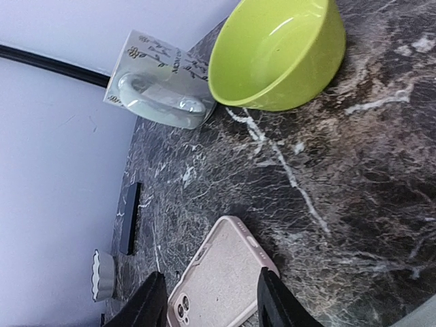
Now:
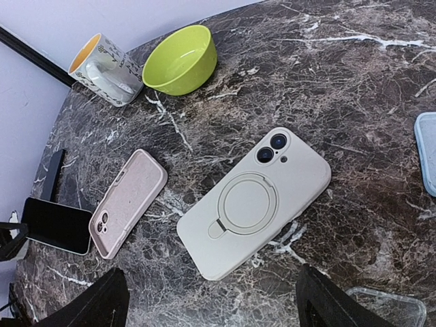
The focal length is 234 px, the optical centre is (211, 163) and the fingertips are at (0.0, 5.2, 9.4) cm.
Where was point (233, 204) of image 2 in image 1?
out of view
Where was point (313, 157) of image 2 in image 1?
out of view
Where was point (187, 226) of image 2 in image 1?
out of view
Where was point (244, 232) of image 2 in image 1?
out of view
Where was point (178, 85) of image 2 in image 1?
[281, 92]
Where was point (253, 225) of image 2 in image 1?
out of view
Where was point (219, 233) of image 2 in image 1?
out of view
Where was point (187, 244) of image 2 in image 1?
out of view
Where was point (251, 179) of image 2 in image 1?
out of view
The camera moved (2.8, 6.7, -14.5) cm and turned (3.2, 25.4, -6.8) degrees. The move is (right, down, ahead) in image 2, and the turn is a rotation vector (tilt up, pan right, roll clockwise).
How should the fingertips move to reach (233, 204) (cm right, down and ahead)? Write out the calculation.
In image 1: out of view, so can't triangulate
Depth by eye ≈ 21.0 cm
Right of the camera = (x - centre x) * depth / focal length = (233 - 211) * 21.0 / 234 = 2.0 cm
Down from the camera = (y - centre y) * depth / focal length = (204 - 163) * 21.0 / 234 = 3.7 cm
From the fingertips = (right, down, depth) - fingertips = (2.0, 3.7, 21.0) - (0.0, 5.2, 9.4) = (2.0, -1.5, 11.6) cm
Would closing now pinch that exact spot? no
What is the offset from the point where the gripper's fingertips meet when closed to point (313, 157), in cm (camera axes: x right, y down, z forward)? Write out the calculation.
In image 1: out of view, so can't triangulate
Depth by eye ≈ 18.7 cm
Right of the camera ≈ 8.7 cm
Down from the camera ≈ -0.6 cm
From the fingertips = (right, down, depth) - fingertips = (8.7, -0.6, 18.7) - (0.0, 5.2, 9.4) = (8.7, -5.8, 9.3) cm
Would closing now pinch that exact spot? no
